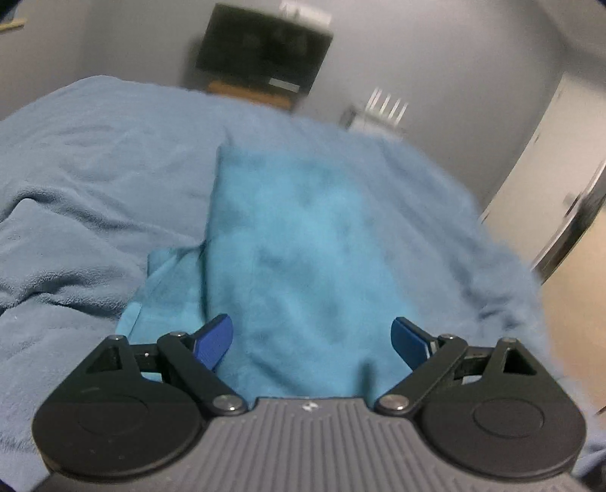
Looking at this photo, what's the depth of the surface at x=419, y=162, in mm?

1033 millimetres

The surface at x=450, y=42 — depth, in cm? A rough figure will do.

145 centimetres

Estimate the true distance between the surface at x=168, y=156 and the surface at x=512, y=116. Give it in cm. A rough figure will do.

284 centimetres

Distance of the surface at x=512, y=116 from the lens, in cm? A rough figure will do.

187 centimetres

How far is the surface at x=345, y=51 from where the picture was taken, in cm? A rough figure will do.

153 centimetres

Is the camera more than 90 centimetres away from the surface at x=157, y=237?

No

